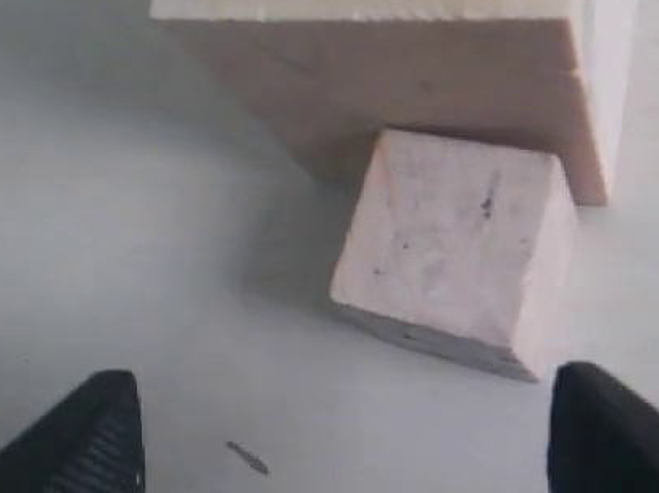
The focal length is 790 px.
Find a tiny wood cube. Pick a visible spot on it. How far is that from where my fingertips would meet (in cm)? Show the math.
Where the fingertips would meet: pixel (345, 425), depth: about 12.0 cm
Tiny wood cube: pixel (451, 268), depth: about 15.5 cm
Forward = object depth - fingertip depth = 15.5 - 12.0 = 3.5 cm
Right of the fingertips: about 2.1 cm
Down from the fingertips: about -2.1 cm
Straight-line distance = sqrt(forward^2 + right^2 + down^2) = sqrt(3.5^2 + 2.1^2 + (-2.1)^2) = 4.6 cm
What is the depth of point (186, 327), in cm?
22.2
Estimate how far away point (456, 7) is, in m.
0.127
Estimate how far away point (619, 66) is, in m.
0.179
